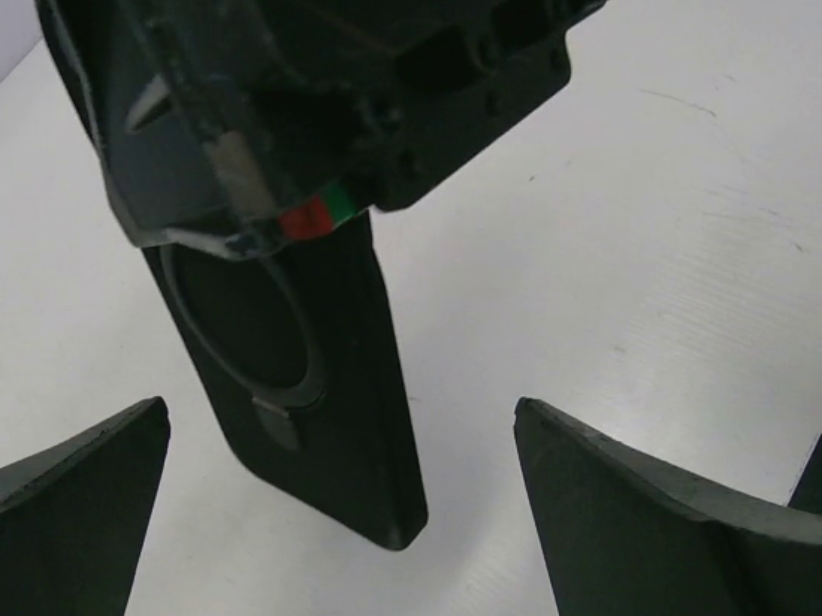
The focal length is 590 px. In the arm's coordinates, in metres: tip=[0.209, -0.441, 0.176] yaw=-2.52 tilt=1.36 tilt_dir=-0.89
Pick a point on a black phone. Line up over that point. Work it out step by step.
Black phone: at (299, 380)
Going straight down, the gripper lands at: (340, 411)
Offset right in the picture ≈ -0.004 m
Offset up in the picture ≈ 0.002 m
Picture right, in the arm's axes = (cos(yaw), sin(yaw)) = (cos(-2.52), sin(-2.52)) = (-0.813, -0.582)
Picture up, in the arm's axes = (-sin(yaw), cos(yaw)) = (0.582, -0.813)
Move = offset right × picture right + offset up × picture up = -0.004 × (-0.813, -0.582) + 0.002 × (0.582, -0.813) = (0.004, 0.001) m
Target = tip + move = (0.209, -0.441) + (0.004, 0.001) = (0.213, -0.440) m
Length of the move = √(0.004² + 0.001²) = 0.004 m
Already lined up (within 0.02 m)? 0.004 < 0.02, so yes
